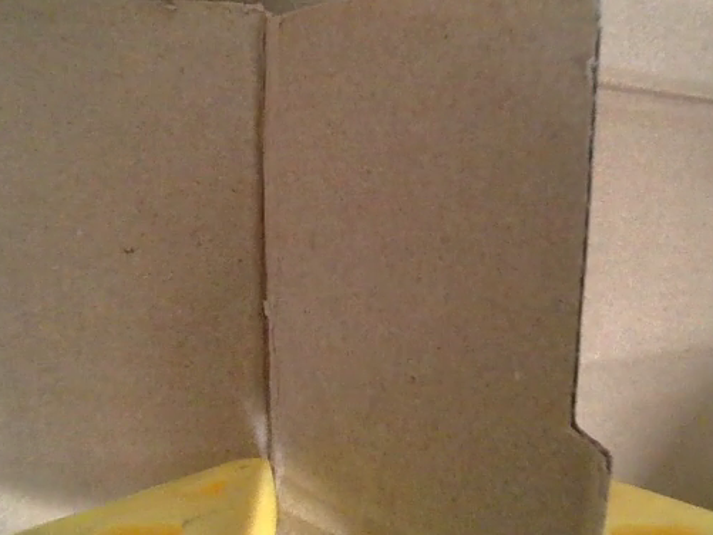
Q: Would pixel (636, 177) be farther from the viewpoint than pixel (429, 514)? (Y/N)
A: Y.
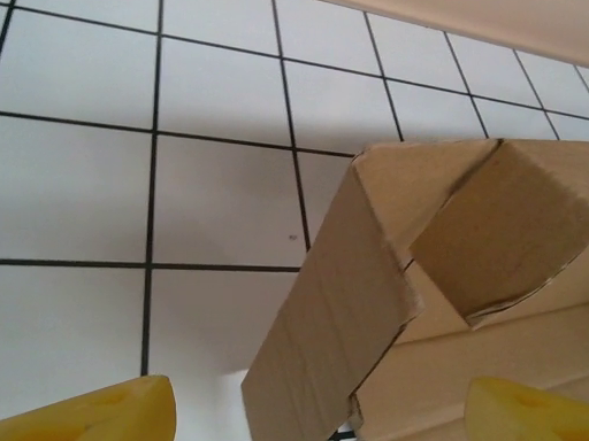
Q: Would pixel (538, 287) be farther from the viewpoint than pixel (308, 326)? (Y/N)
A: N.
